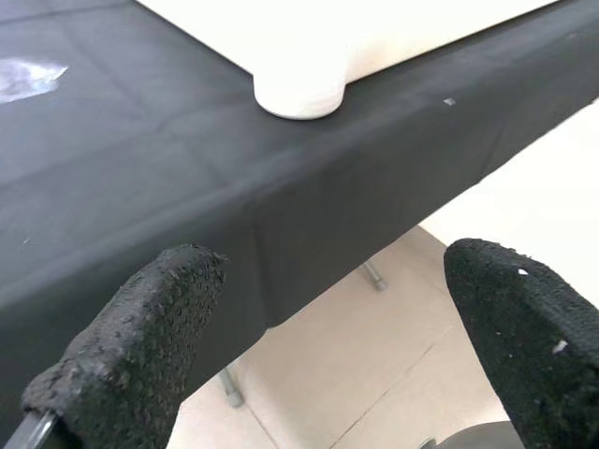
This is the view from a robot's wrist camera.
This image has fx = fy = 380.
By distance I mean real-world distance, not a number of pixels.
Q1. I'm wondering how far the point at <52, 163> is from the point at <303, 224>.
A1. They're about 13.5 centimeters apart.

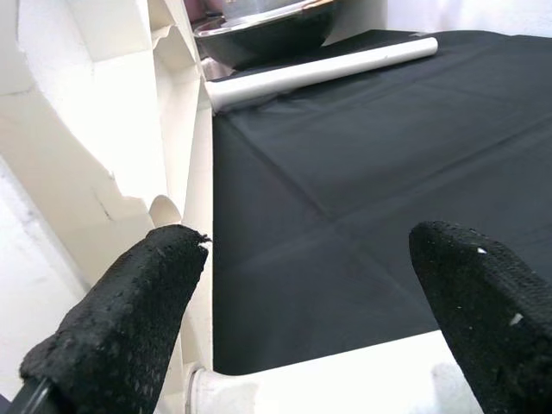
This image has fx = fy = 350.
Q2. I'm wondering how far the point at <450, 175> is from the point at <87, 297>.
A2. They're about 30.8 centimeters apart.

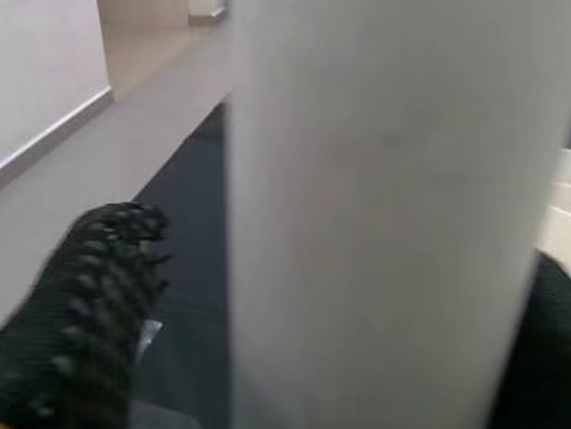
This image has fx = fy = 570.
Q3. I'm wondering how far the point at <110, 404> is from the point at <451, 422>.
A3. They're about 4.0 centimeters apart.

